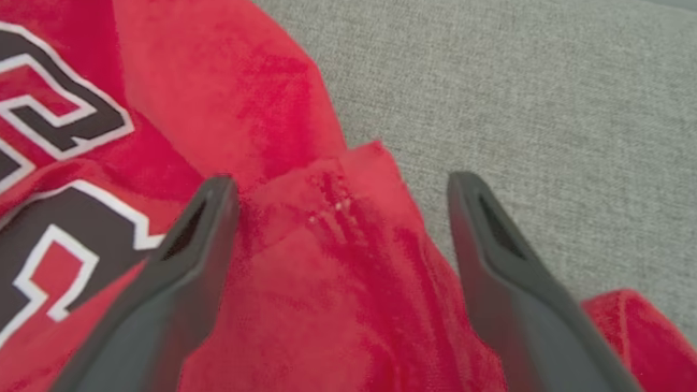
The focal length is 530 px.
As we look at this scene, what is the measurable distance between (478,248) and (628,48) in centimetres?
15.0

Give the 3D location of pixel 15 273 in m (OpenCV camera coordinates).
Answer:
(-0.086, 0.020, 0.134)

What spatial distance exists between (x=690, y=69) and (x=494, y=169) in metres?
0.091

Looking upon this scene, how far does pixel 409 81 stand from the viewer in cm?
18.4

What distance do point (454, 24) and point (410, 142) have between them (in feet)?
0.188

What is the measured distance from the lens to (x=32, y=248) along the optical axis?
0.133 m

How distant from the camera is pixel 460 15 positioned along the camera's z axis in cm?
19.9

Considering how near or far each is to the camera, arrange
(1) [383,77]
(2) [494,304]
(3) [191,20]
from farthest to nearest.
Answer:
(1) [383,77] > (3) [191,20] > (2) [494,304]

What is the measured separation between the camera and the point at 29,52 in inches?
5.44

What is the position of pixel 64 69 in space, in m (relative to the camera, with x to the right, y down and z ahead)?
(-0.081, -0.036, 0.145)

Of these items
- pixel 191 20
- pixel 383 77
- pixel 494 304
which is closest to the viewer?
pixel 494 304

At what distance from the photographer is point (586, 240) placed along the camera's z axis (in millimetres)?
159

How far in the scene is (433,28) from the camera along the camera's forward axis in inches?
7.69

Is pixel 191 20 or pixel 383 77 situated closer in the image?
pixel 191 20

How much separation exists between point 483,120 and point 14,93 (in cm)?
14.0

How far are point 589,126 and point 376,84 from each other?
0.235ft

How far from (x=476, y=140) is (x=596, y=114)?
0.143 ft

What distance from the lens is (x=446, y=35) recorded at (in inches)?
7.66

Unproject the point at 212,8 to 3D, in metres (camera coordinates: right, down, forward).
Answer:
(-0.038, -0.053, 0.143)

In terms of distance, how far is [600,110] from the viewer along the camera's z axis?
181 mm

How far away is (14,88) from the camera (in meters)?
0.134

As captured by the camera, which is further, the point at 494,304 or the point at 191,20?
the point at 191,20
